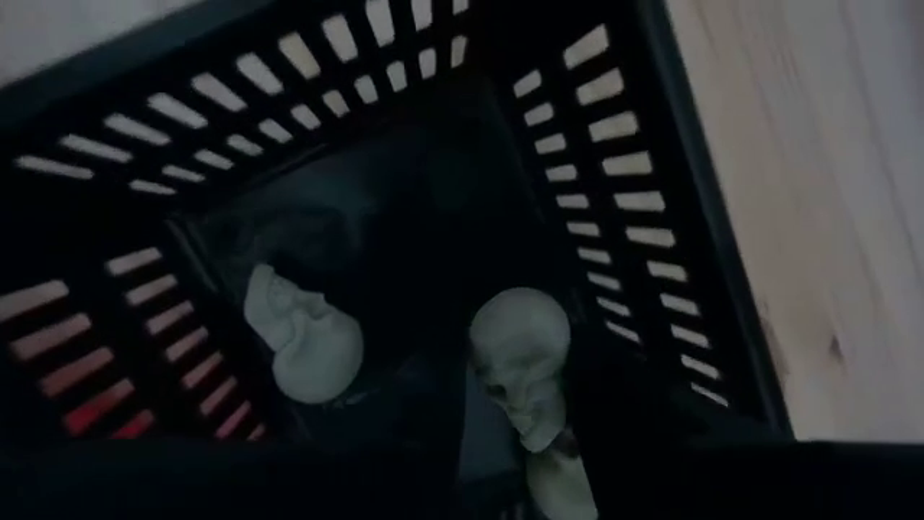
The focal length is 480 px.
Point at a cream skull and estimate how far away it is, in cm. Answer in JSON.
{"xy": [312, 334], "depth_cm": 10.4}
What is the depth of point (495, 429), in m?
0.131
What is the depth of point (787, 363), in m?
0.141
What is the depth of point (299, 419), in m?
0.123
